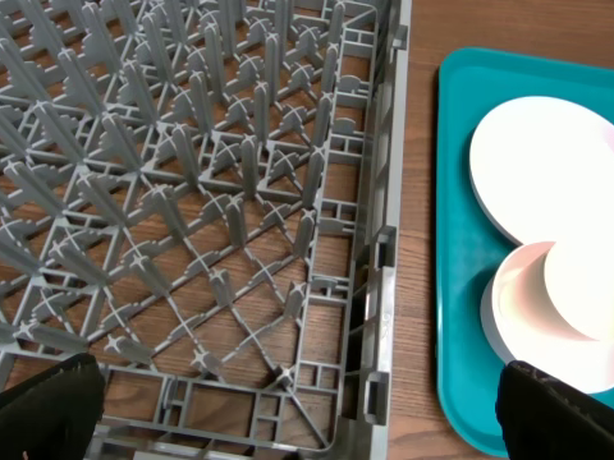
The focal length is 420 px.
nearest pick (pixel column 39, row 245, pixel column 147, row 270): pixel column 147, row 270
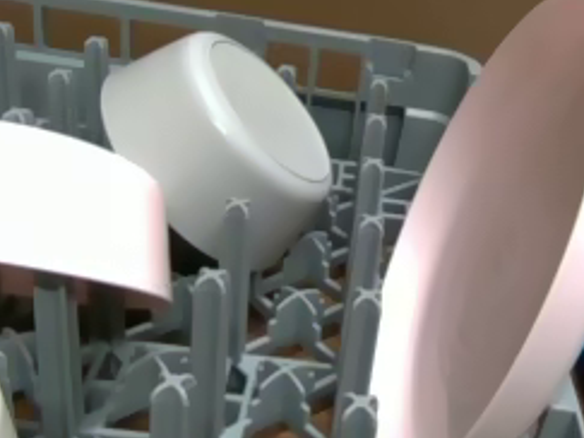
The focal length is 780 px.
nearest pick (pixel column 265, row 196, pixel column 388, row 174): pixel column 265, row 196
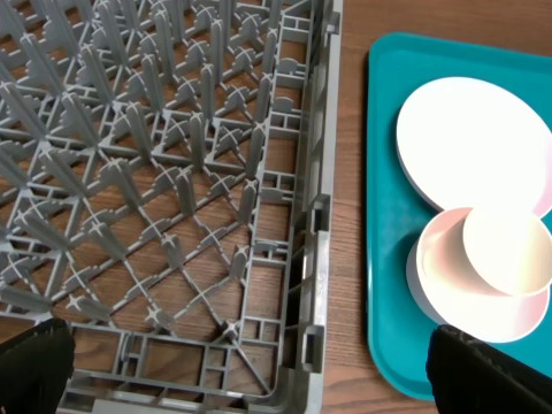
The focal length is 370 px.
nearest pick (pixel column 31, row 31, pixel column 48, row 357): pixel column 48, row 357
